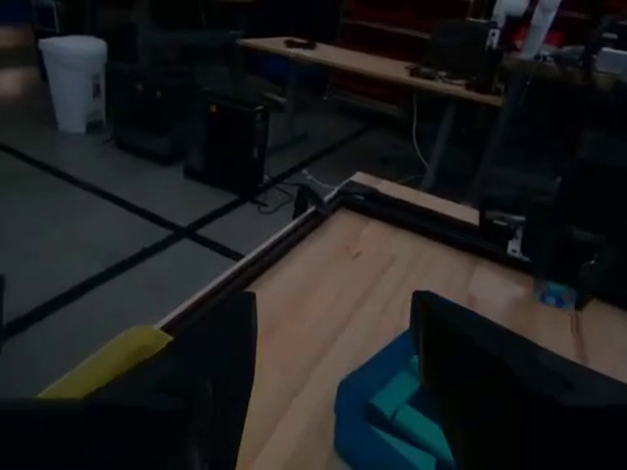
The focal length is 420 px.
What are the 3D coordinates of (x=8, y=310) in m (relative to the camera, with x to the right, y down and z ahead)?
(-1.154, 0.284, 1.533)

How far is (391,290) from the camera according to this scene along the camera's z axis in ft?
1.906

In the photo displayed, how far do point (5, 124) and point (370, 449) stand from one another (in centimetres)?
371.3

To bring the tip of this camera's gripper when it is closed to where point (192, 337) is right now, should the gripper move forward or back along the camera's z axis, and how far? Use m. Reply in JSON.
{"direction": "back", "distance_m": 0.032}

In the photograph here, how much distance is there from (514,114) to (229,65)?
235.0 cm

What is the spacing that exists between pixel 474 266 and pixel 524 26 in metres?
2.194

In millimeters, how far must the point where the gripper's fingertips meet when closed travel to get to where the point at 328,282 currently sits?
466

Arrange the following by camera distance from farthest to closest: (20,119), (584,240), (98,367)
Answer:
(20,119), (584,240), (98,367)

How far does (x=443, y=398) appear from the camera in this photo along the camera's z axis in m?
0.089

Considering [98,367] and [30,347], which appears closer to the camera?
[98,367]

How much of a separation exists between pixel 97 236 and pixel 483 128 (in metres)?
2.468

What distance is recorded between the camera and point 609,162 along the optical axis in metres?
0.351

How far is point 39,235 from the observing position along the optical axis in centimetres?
196.1

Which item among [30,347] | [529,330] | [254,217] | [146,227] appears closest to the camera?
[529,330]

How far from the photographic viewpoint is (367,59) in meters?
2.992

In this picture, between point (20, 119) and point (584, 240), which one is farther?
point (20, 119)

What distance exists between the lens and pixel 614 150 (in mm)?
353

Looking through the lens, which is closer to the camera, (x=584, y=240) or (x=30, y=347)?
(x=584, y=240)

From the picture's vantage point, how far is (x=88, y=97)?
9.860 feet

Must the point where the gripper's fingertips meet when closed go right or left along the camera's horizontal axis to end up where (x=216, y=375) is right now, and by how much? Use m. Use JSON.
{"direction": "left", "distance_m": 0.021}

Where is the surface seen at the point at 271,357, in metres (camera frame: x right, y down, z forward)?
(-0.045, 0.129, 0.445)

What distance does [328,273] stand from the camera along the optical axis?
0.591 m

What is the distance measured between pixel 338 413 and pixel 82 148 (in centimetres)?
310.9

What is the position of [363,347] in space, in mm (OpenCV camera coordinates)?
(56, 128, 479)

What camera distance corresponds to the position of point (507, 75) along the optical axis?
8.086ft

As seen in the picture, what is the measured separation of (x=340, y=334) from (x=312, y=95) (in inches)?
161.93

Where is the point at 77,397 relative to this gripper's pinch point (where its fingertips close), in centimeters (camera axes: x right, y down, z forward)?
(-18.8, 10.6, 20.7)
